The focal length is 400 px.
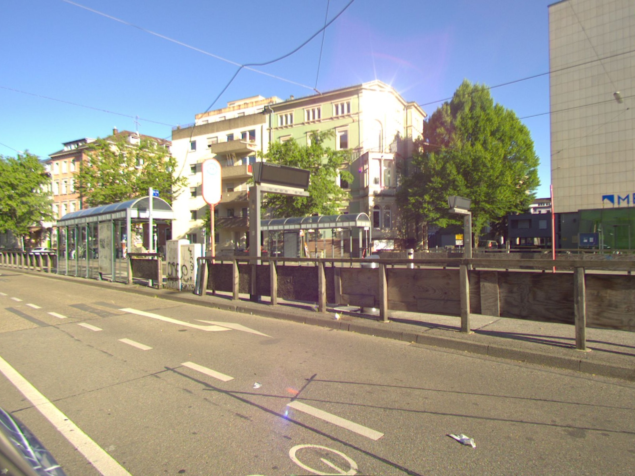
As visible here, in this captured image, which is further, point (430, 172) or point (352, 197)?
point (352, 197)

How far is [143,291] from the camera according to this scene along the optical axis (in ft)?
39.1

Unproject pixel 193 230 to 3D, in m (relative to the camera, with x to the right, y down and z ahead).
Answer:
(-15.03, -0.89, 48.63)

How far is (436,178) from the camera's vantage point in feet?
102

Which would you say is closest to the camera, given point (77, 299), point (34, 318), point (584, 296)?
point (584, 296)

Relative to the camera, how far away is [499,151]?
29.6m

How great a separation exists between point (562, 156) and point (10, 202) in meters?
71.3

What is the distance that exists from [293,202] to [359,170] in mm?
7323

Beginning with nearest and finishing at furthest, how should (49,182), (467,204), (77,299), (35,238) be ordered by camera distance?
(77,299) → (467,204) → (49,182) → (35,238)

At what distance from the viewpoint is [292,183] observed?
9939 mm

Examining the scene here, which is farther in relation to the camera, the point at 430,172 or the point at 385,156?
the point at 385,156

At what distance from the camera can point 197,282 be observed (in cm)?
1097

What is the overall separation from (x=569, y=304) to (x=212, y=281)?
802cm

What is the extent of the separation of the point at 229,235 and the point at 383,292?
4072 cm

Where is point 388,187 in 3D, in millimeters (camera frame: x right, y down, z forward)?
(6679, -4666, 36939)

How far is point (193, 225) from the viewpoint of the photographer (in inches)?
1917

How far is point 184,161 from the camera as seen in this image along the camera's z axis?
49530 mm

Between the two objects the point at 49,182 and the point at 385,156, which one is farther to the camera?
the point at 49,182

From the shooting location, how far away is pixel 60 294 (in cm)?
1265

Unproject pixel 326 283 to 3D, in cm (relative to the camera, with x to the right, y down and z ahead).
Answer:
(17, 85, 754)

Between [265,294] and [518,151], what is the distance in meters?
30.7

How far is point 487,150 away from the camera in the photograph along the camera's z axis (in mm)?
29936

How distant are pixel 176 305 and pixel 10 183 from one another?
60474mm
